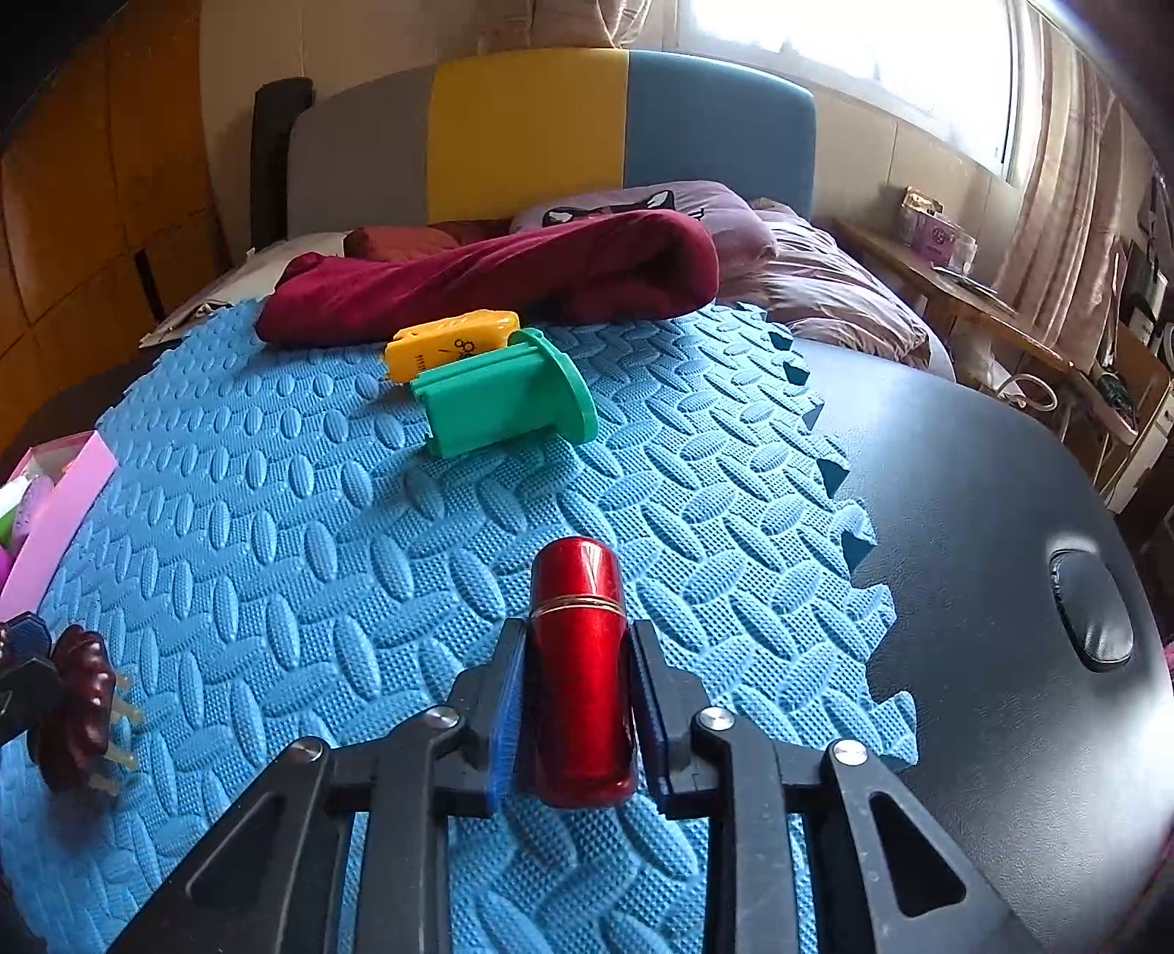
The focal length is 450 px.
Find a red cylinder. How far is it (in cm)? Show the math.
Position in the image: (580, 661)
Edges: (538, 674), (626, 671)
Size in the image = √((626 − 538)² + (674 − 671)²) = 88 px
True size ≈ 2.1 cm
Depth = focal length × true size / size in the image = 450 × 2.1 / 88 = 10.7 cm
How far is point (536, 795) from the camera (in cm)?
10.0
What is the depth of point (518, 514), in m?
0.162
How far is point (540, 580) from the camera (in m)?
0.119
